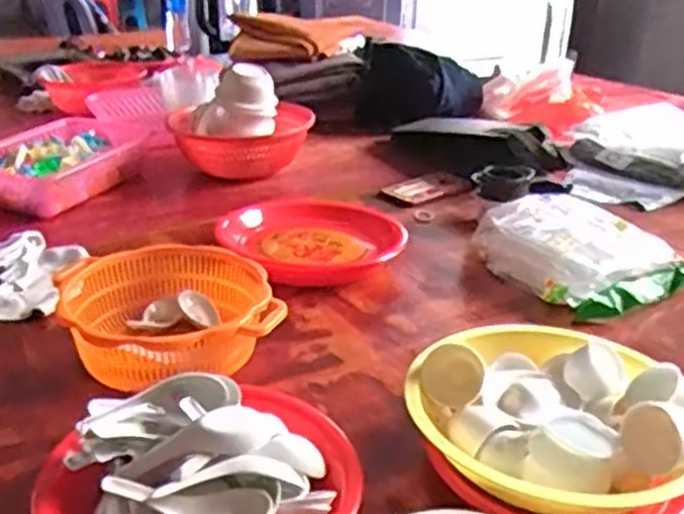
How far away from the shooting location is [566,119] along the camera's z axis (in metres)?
1.717

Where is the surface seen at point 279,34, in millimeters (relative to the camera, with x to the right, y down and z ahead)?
(-134, -476, 1705)

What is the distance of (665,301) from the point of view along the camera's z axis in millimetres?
1013

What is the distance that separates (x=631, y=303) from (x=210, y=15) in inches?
67.53

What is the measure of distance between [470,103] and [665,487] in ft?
3.754

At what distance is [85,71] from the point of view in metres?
1.964

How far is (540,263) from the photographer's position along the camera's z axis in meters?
1.023

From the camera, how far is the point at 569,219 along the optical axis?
3.541 feet

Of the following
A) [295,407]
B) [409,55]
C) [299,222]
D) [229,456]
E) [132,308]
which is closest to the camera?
[229,456]

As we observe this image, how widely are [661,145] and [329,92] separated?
646 millimetres

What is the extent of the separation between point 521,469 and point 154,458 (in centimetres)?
29.3

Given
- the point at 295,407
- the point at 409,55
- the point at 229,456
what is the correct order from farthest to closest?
the point at 409,55
the point at 295,407
the point at 229,456

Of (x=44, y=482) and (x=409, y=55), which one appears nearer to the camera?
(x=44, y=482)

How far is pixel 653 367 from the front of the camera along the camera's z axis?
71.4 centimetres

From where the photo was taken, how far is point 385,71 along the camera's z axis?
1.653 meters

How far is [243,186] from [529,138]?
0.507 meters

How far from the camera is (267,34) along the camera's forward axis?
5.688 feet

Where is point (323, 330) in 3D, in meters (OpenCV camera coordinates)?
(-0.021, 0.085, 0.927)

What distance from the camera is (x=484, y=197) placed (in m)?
1.214

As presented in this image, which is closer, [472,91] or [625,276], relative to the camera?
[625,276]

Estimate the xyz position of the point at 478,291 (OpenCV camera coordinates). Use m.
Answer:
(0.182, 0.047, 1.077)

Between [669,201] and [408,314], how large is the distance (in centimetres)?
57.8

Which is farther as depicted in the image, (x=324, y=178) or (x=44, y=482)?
(x=324, y=178)
